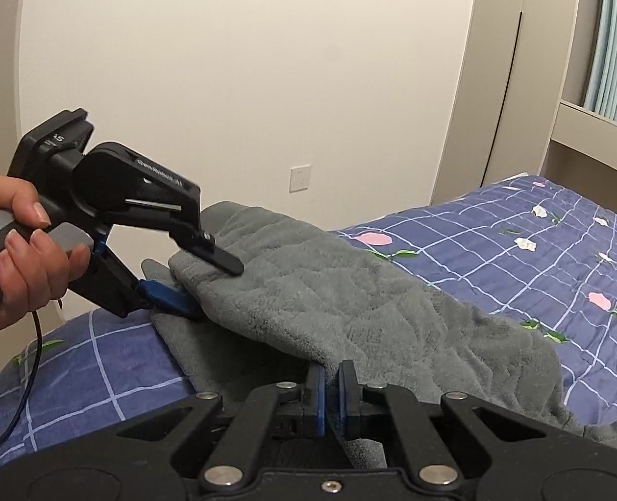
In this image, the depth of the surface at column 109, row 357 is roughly 9.7 inches.
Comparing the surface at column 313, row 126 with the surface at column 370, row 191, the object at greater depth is the surface at column 370, row 191.
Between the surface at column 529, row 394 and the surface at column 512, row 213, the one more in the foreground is the surface at column 529, row 394.
